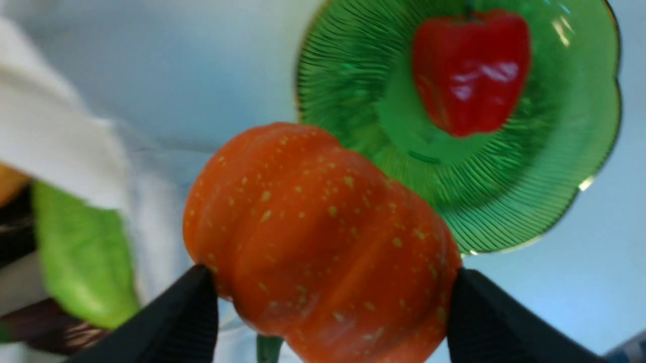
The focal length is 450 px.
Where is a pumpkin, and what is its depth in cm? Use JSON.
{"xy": [326, 247], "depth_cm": 9.9}
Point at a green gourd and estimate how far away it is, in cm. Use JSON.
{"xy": [84, 250], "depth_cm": 23.0}
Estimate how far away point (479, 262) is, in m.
0.380
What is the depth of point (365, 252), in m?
0.102
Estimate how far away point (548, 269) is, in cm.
39.3
